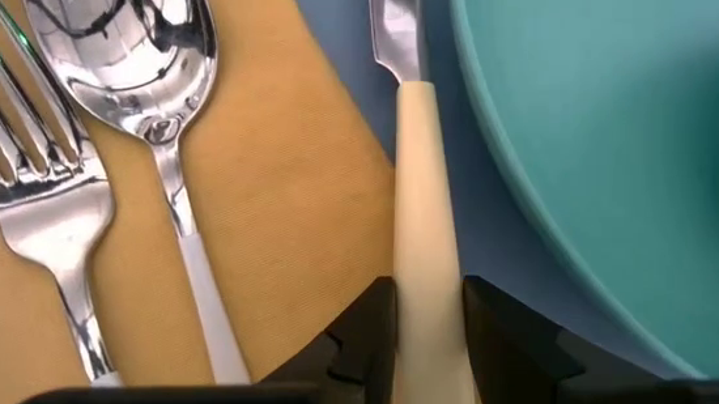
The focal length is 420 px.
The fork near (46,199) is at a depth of 10.6 cm.
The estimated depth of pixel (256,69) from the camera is 12.3 cm.
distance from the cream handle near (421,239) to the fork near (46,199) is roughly 9.1 cm
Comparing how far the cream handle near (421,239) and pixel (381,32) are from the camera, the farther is pixel (381,32).
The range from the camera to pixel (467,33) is 10.2 cm.
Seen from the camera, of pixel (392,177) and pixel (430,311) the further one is pixel (392,177).
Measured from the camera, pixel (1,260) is 10.4 cm away.
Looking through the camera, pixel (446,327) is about 9.6 cm away.
